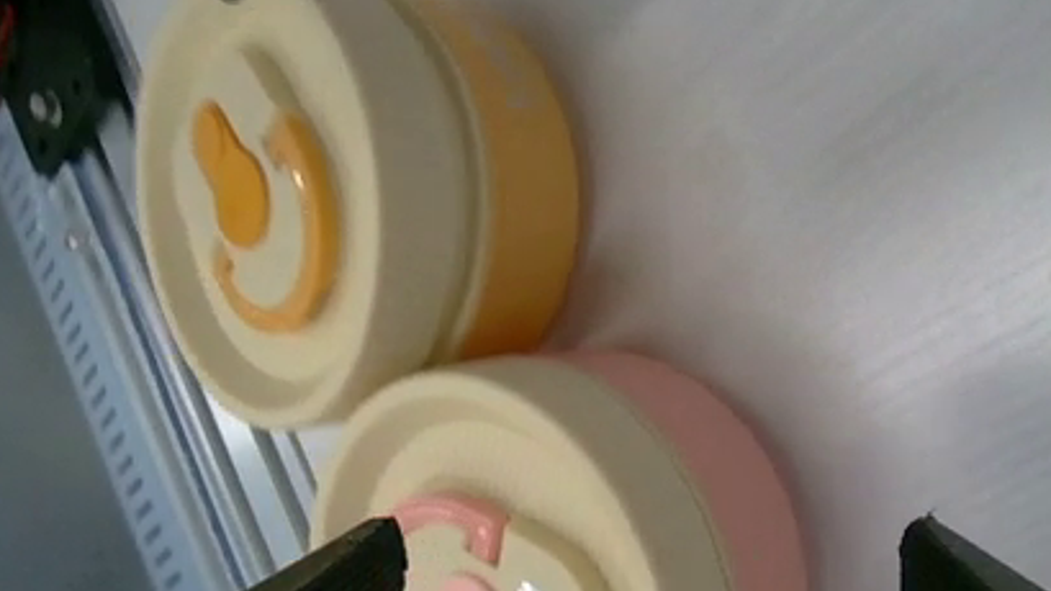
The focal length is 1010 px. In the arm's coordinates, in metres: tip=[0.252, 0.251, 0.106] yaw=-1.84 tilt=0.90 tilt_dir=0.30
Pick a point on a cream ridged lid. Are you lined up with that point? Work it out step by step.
Cream ridged lid: pixel (307, 278)
Spot straight below the gripper: (891, 440)
Error right in the image: about -0.122 m
Error up in the image: about 0.035 m
Image right, in the arm's axes = (cos(yaw), sin(yaw)) = (cos(-1.84), sin(-1.84)) = (-0.266, -0.964)
Image up, in the arm's axes = (-sin(yaw), cos(yaw)) = (0.964, -0.266)
Move = error right * image right + error up * image up = -0.122 * (-0.266, -0.964) + 0.035 * (0.964, -0.266) = (0.066, 0.108) m
Target = tip + move = (0.252, 0.251) + (0.066, 0.108) = (0.318, 0.359) m
Distance to move = sqrt(0.066^2 + 0.108^2) = 0.127 m
Lined up (within 0.02 m)? 0.127 >= 0.02, so no
